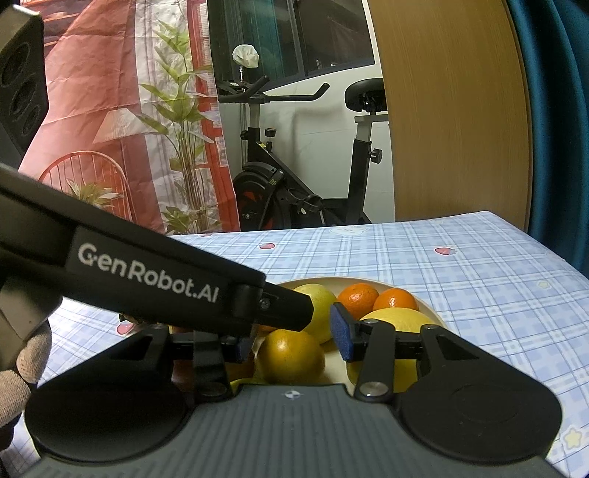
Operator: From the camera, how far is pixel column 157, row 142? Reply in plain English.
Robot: The depth is 991 millimeters.
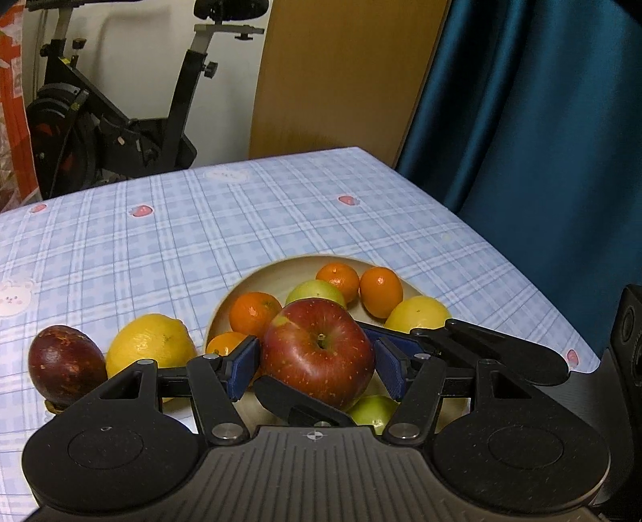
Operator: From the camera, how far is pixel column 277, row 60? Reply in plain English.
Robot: The depth is 454 millimeters.
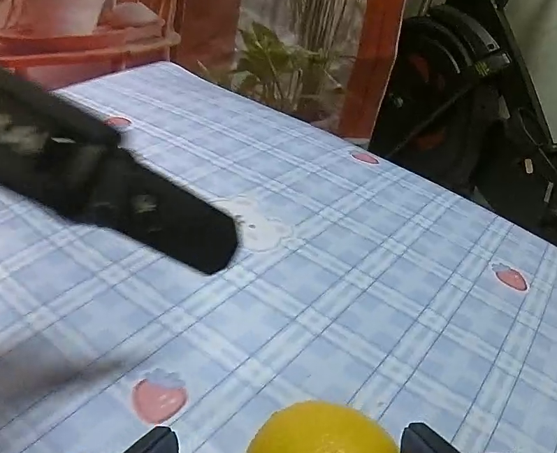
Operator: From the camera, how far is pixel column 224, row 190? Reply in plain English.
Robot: The depth is 379 millimeters.
